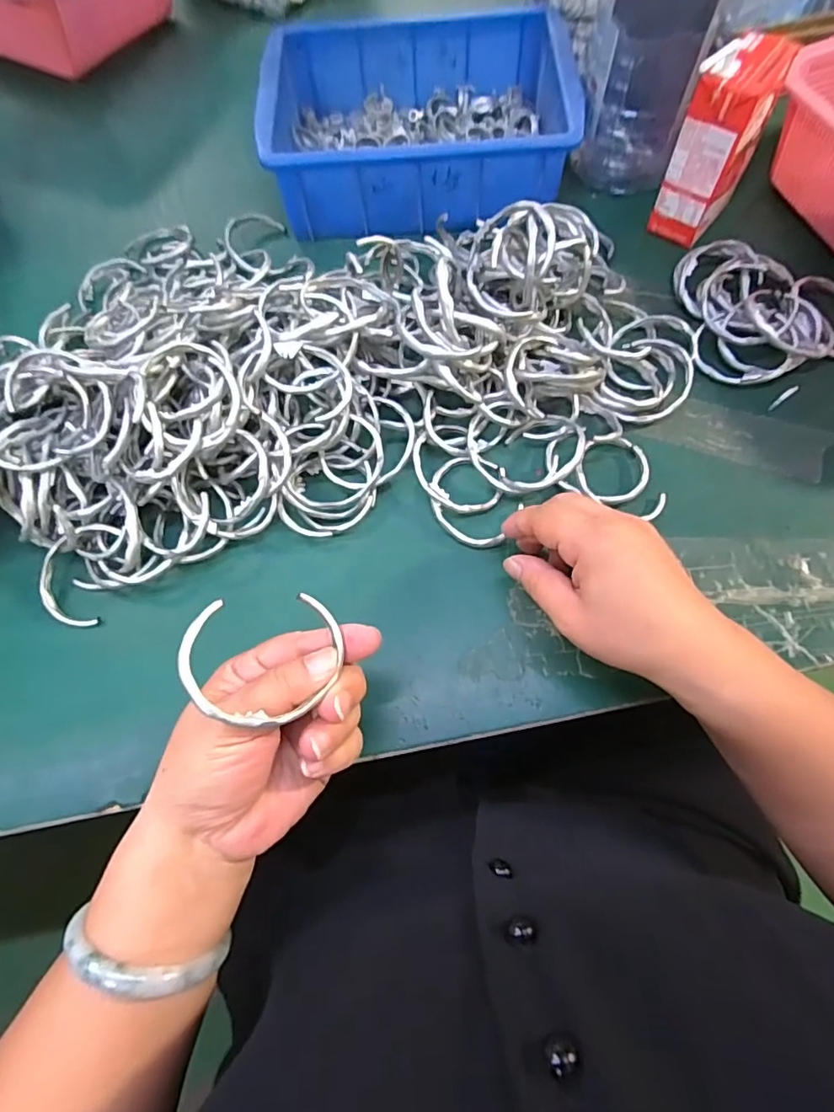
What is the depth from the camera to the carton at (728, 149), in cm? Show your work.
Edge pixels: (761, 32), (675, 244)
True span across the line of sight ≈ 16.8 cm
Apparent span = √((761 − 675)² + (244 − 32)²) = 229 px
Focal length ≈ 540 px
Distance from the camera = focal length × true span ÷ apparent span = 540 × 16.8 ÷ 229 = 39.6 cm
